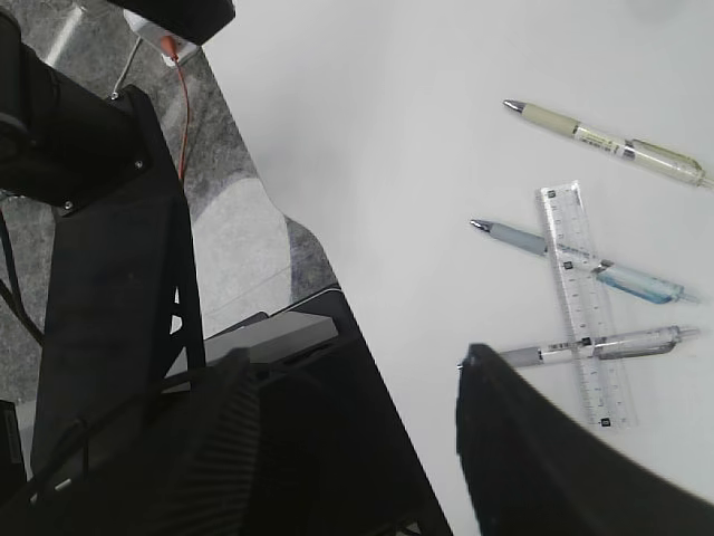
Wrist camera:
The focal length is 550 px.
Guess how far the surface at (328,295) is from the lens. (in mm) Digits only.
1069
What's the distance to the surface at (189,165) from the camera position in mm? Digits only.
1403
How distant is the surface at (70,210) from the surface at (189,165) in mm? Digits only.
975
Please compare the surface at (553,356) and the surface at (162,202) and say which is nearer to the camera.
surface at (553,356)
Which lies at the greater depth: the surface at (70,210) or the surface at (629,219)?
surface at (70,210)
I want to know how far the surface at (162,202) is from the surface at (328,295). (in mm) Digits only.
640
